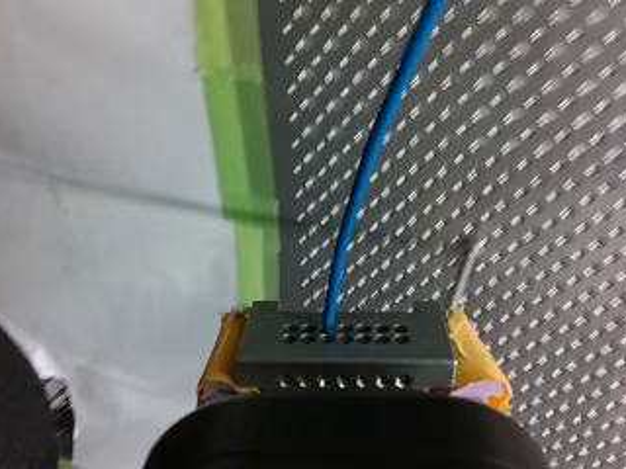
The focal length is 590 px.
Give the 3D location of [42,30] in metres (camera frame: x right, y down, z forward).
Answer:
(-0.216, -0.163, 0.485)

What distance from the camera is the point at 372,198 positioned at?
430mm

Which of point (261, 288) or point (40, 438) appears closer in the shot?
point (261, 288)

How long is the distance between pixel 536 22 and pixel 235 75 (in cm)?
20.6

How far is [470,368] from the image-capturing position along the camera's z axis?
11.3cm

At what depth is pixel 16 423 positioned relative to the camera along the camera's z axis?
71.2 cm

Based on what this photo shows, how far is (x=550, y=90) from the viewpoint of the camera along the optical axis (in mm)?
354

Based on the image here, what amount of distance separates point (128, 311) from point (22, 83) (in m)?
0.235

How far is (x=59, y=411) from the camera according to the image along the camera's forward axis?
764 mm

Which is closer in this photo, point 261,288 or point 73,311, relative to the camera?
point 261,288

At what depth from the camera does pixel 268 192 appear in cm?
46.4

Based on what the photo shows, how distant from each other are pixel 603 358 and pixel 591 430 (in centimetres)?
7.1

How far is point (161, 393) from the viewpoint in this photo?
0.644 meters

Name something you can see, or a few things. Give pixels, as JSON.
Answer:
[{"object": "blue cable", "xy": [376, 155]}]

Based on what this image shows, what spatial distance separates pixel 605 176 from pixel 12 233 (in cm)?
55.5

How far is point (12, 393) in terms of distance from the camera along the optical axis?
2.328 feet

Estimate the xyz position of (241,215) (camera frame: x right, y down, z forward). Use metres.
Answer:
(-0.058, -0.015, 0.485)

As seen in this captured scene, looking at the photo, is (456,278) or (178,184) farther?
(178,184)
